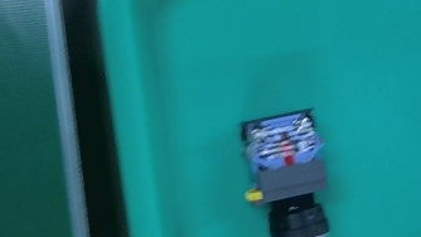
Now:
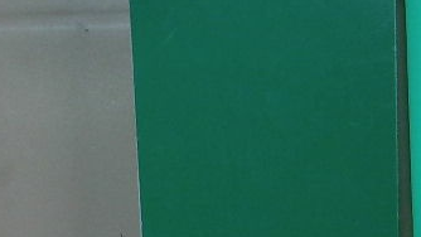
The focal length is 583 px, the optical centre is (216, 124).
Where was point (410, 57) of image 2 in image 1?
[124, 164]
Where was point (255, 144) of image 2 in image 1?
out of view
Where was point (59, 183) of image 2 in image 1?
out of view
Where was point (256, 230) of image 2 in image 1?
out of view
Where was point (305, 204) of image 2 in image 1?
out of view
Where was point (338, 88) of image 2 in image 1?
out of view
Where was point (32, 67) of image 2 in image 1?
out of view
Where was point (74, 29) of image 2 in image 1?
out of view
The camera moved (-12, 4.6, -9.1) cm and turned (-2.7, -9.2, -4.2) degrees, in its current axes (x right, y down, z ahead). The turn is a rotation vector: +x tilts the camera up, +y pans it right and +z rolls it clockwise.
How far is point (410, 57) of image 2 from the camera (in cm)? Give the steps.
In image 1: (124, 164)
Lens distortion: small
Without the rotation = (124, 164) rotated by (2.7, 9.2, 4.2) degrees = (217, 133)
Parallax in x = 217 - 410 = -193 px
Pixels from centre = 217 - 216 = 1 px
Depth = (focal length · move right - pixels from centre · move ahead) / parallax = (583 · (-12) - 1 · (-9.1)) / (-193) = (-6996 - (-9.1)) / (-193) = -6986.9 / (-193) = 36.2 cm
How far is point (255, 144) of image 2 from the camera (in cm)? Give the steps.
In image 1: out of view, so can't triangulate
Estimated depth ≈ 33.0 cm
